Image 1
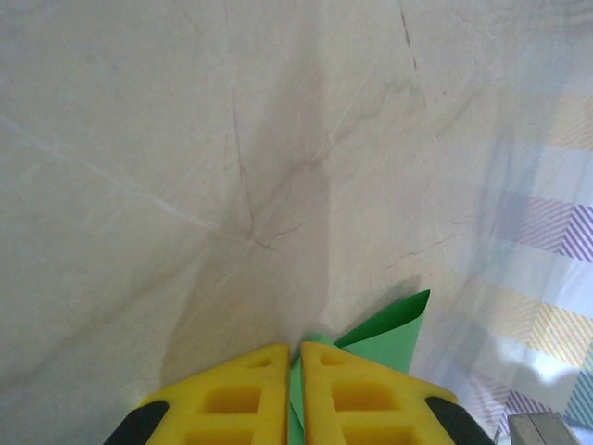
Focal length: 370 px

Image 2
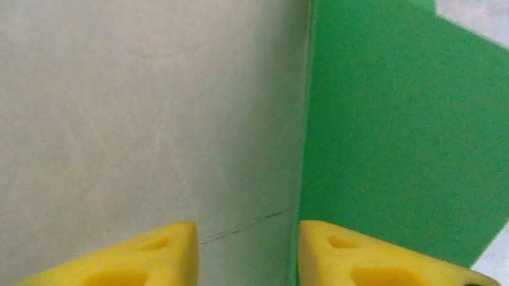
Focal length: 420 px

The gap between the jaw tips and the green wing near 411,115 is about 0.054 m.
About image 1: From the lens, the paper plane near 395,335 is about 0.131 m away.
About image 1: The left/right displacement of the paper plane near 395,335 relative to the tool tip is 0.037 m right.
